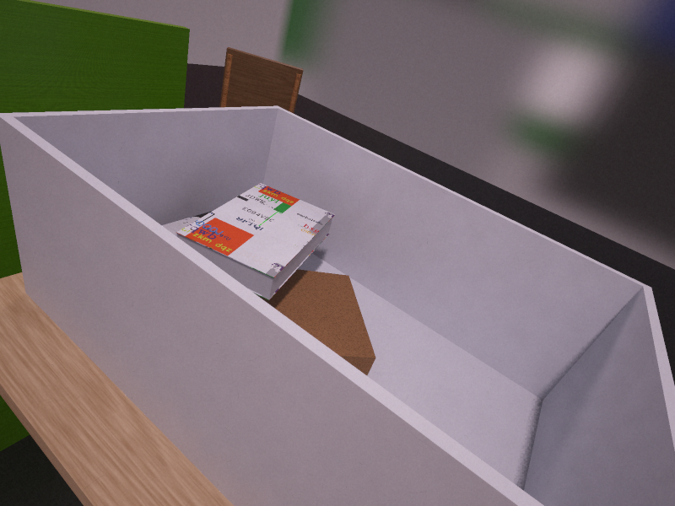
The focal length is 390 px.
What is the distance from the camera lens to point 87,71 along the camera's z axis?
739 mm

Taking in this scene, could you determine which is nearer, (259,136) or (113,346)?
(113,346)

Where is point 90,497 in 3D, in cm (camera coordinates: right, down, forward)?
(-20.5, 20.4, 32.7)

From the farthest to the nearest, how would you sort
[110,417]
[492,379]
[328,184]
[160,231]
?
1. [328,184]
2. [492,379]
3. [110,417]
4. [160,231]

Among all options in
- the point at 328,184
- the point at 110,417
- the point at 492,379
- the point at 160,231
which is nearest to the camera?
the point at 160,231

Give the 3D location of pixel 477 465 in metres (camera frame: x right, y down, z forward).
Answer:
(0.071, 0.107, 0.199)

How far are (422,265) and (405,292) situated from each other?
2.34 inches

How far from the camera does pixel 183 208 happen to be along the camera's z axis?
0.61 m

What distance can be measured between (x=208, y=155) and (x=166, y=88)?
414mm

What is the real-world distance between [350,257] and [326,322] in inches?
7.29

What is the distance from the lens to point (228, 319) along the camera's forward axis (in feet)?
0.87

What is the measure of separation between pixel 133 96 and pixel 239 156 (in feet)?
1.22

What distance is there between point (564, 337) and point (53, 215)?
2.012 ft

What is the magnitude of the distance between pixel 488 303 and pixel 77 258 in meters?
0.51

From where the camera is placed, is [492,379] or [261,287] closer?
[261,287]

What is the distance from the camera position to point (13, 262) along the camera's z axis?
808 millimetres

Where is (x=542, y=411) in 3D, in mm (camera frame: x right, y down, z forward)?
(286, 221, 548)

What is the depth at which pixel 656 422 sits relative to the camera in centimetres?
28.3

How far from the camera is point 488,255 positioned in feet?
1.81

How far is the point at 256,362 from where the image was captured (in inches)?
10.42

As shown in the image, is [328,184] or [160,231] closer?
[160,231]

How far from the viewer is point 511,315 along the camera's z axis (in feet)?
1.84

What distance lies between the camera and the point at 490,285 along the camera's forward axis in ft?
1.85
